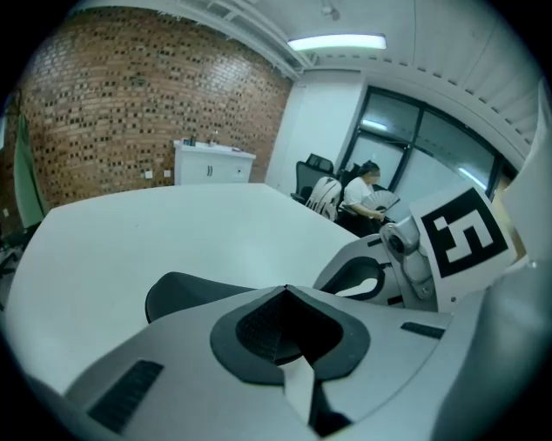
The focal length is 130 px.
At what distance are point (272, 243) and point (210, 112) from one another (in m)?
2.01

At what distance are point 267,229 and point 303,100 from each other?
2.67 m

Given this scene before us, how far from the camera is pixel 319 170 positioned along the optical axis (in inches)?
53.94

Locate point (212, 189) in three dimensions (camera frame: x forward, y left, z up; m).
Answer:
(0.407, 0.211, 0.103)

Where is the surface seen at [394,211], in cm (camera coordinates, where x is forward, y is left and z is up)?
(157.5, -179.7, 13.5)

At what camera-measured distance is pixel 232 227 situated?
0.28 meters

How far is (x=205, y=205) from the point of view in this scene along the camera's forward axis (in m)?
0.32

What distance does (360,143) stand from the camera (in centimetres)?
168.6

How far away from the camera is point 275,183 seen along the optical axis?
101.38 inches

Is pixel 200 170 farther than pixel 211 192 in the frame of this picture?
Yes

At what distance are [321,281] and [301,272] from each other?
7.1 cm

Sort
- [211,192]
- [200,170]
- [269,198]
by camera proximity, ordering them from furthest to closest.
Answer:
[200,170] > [269,198] > [211,192]

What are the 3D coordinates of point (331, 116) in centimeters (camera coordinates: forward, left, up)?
(163.4, -84.0, 163.3)

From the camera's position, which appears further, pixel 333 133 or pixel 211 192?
pixel 333 133

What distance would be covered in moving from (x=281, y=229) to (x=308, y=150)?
2133 mm

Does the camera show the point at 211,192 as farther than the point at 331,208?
No

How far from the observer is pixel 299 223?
380 millimetres

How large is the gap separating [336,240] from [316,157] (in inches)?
50.44

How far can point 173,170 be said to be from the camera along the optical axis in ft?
4.68

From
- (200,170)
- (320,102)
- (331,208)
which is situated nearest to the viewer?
(331,208)

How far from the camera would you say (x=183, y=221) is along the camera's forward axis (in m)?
0.25

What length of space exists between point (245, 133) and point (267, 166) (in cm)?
82.8

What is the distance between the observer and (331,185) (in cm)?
107.8
